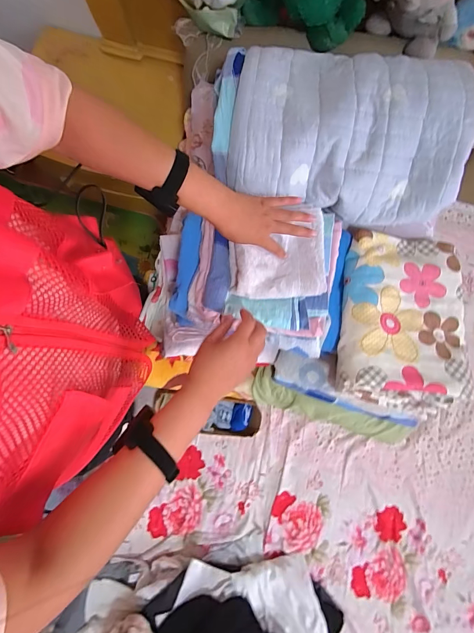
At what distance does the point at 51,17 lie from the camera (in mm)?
922

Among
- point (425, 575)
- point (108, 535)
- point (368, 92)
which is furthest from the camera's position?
point (425, 575)

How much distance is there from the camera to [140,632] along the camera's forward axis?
2.563ft

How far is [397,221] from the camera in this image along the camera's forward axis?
2.089ft

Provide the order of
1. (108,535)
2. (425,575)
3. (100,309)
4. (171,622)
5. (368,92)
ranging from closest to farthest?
(108,535), (100,309), (368,92), (171,622), (425,575)

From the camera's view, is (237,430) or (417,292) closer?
(417,292)

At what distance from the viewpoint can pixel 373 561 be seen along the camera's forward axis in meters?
0.967

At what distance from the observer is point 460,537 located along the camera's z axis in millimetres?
973

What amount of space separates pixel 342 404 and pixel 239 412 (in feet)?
0.855

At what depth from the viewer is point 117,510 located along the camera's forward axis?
382 millimetres

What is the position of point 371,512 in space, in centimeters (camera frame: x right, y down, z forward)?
(35.4, 50.9, 97.2)

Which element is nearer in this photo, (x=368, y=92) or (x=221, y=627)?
(x=368, y=92)

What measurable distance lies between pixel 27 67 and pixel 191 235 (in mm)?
382

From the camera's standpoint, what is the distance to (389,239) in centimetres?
68.7

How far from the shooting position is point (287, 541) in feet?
3.103

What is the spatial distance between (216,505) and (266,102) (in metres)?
0.955

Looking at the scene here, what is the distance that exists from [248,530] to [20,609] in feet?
2.403

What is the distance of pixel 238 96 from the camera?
576 millimetres

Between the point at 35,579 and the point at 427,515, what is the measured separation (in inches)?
38.37

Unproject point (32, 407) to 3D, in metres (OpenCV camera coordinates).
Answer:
(-0.189, 0.082, 0.319)

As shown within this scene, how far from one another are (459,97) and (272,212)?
0.383 metres

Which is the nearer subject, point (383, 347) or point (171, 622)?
point (383, 347)

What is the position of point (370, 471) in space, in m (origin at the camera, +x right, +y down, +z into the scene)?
(0.357, 0.405, 0.976)
